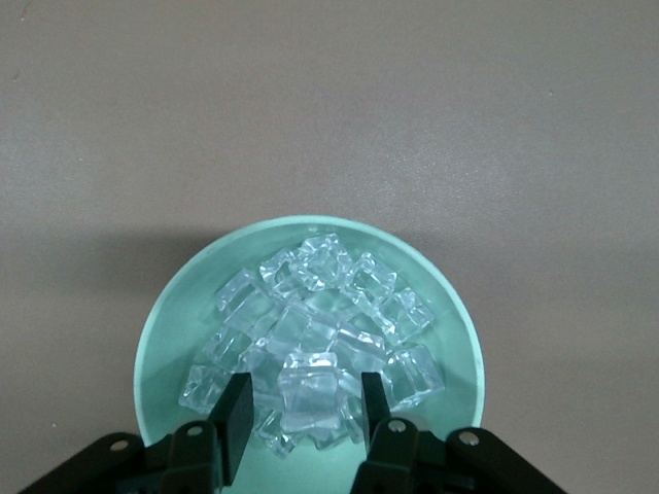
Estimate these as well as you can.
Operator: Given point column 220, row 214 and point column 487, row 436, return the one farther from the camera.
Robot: Point column 220, row 214 is further.
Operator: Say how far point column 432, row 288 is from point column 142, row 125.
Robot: They're about 0.157 m apart.
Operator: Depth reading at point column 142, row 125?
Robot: It's 0.194 m away.
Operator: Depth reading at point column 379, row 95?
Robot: 0.193 m.
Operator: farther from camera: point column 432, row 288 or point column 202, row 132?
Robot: Point column 202, row 132.
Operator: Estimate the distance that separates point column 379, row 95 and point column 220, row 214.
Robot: Best guess: 0.097 m.
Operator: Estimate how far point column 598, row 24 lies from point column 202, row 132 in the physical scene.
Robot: Best guess: 0.200 m.
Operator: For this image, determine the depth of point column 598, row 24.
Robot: About 0.191 m.
